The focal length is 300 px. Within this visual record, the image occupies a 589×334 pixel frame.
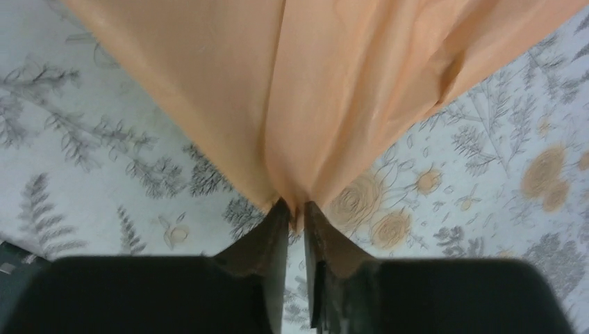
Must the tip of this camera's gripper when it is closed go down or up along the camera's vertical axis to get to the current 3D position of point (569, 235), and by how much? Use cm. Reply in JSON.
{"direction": "down", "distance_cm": 4.5}

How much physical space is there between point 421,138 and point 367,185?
0.042 m

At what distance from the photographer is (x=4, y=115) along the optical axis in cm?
9.9

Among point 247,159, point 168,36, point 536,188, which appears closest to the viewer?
point 168,36

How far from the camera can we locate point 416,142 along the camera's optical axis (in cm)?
17.0

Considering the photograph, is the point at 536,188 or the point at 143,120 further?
the point at 536,188

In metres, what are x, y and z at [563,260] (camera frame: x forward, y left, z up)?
(0.305, -0.274, -0.092)

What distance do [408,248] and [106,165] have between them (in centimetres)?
18.1

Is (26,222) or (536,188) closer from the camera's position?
(26,222)

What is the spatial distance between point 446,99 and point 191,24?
0.123 m

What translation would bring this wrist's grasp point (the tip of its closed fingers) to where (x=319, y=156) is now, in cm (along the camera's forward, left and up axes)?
(-0.8, -1.1, 2.5)

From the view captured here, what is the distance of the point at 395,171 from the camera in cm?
17.2

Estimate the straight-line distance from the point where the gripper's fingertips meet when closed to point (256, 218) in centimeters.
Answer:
2.0

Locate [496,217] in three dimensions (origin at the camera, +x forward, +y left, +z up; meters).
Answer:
(0.230, -0.154, -0.036)

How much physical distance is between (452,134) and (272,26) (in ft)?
0.407

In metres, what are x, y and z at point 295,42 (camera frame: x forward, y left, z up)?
(0.122, 0.001, 0.052)

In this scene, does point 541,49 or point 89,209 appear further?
point 541,49

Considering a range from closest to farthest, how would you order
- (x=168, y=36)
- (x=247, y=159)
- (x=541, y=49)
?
1. (x=168, y=36)
2. (x=247, y=159)
3. (x=541, y=49)

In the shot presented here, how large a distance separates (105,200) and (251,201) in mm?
60

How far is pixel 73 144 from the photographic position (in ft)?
0.356

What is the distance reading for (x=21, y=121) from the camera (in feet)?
0.330

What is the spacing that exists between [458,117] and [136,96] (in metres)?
0.166

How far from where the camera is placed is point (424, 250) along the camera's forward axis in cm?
21.1

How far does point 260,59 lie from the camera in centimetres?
12.1

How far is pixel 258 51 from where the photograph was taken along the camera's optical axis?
0.391ft

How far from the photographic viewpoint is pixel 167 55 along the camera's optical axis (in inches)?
4.21

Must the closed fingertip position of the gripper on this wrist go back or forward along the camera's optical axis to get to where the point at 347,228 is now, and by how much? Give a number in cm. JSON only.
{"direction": "forward", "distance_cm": 2.6}
